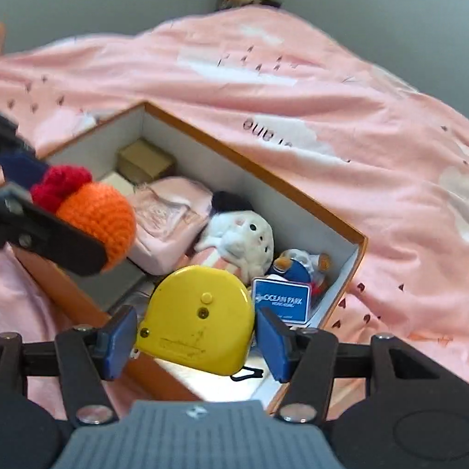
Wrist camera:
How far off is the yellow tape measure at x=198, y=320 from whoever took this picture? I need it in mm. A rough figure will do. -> 125
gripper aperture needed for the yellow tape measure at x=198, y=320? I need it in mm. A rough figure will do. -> 41
